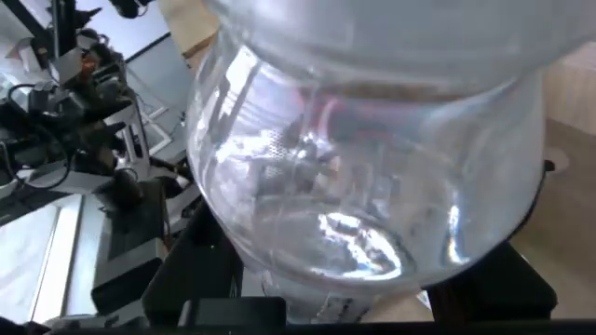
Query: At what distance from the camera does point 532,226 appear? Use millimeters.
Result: roughly 423 mm
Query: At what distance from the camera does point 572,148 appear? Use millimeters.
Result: roughly 466 mm
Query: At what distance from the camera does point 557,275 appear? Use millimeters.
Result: roughly 375 mm
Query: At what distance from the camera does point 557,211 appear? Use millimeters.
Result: roughly 423 mm
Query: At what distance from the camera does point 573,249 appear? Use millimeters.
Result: roughly 386 mm
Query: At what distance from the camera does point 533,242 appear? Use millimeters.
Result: roughly 409 mm
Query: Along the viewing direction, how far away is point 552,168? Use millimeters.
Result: roughly 461 mm
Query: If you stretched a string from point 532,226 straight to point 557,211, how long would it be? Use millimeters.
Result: roughly 41 mm
